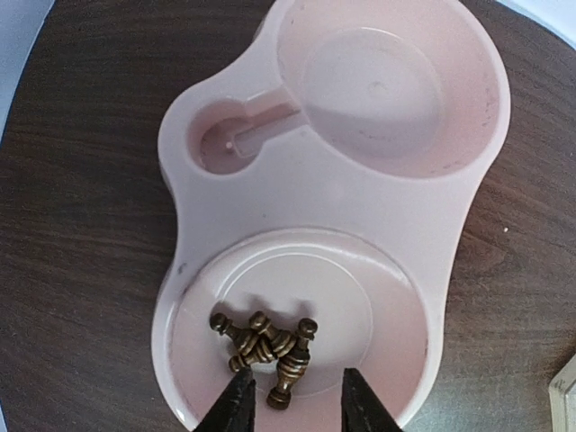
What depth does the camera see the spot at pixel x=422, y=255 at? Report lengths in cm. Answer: 12.5 centimetres
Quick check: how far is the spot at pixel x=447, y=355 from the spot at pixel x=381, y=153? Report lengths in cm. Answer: 14.5 centimetres
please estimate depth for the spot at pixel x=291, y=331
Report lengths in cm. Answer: 16.3 centimetres
